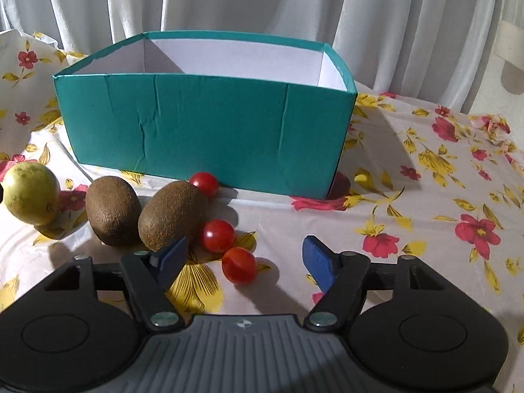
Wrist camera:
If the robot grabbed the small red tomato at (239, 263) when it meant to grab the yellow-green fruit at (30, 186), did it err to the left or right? right
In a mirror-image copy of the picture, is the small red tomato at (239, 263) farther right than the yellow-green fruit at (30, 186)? no
